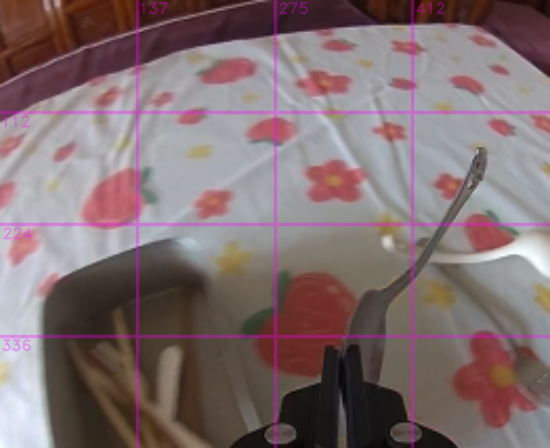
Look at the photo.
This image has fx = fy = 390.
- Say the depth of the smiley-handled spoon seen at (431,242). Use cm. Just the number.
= 28.3
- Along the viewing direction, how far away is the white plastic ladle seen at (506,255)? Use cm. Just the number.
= 26.2
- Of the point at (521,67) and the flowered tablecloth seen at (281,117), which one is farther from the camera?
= point at (521,67)
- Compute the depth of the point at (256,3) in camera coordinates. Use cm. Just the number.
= 101.3
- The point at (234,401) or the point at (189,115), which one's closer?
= point at (234,401)
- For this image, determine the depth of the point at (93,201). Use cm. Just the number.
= 36.1
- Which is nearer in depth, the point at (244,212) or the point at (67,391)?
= point at (67,391)
